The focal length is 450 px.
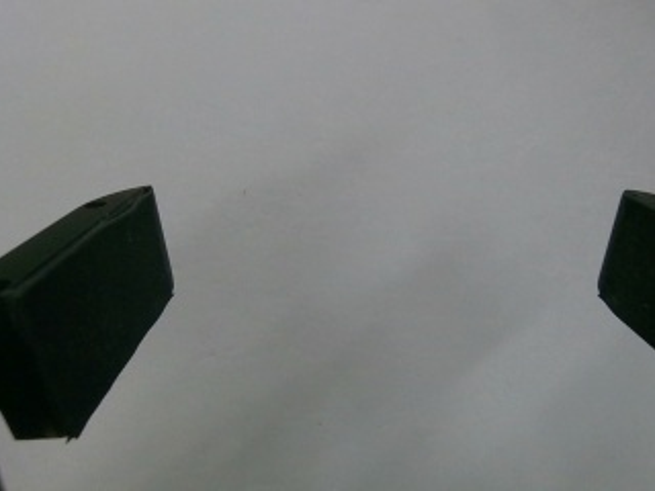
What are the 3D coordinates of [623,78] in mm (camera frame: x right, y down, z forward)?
(156, -88, 222)

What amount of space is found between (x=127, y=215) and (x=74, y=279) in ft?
0.05

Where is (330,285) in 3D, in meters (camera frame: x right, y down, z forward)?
(0.001, 0.015, 0.171)

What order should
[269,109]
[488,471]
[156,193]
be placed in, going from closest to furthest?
[488,471] < [156,193] < [269,109]

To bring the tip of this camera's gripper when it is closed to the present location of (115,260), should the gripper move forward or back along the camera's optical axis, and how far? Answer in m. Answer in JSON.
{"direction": "back", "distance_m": 0.030}

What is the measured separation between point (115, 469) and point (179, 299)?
0.06 meters

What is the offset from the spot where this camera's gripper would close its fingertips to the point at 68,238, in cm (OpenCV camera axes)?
(-5.2, 0.4, -3.7)

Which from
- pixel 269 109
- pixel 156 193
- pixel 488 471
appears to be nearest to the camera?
pixel 488 471

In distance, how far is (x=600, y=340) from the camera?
15.7cm

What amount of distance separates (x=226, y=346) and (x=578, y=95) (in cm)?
20.6

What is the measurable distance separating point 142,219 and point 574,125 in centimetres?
20.4

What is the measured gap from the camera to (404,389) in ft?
0.50

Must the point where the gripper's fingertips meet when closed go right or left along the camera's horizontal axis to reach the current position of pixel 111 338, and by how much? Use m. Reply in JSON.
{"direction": "left", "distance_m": 0.048}

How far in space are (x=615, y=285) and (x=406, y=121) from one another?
144mm

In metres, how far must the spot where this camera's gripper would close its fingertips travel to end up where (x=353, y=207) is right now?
0.08

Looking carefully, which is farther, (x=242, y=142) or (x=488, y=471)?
(x=242, y=142)

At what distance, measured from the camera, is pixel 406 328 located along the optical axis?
0.16 meters

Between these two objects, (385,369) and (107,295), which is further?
(385,369)

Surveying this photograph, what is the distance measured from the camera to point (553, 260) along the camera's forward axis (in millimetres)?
173

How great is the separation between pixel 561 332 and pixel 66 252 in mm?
158

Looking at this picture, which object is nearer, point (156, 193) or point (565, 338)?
point (565, 338)

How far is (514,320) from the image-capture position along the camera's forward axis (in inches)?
6.38

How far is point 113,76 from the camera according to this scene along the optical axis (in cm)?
23.0

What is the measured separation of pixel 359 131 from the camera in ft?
0.68

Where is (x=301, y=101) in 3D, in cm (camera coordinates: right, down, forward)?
(-1.2, -7.0, 21.8)

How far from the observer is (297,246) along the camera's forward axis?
18.0 cm

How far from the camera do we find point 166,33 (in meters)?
0.24
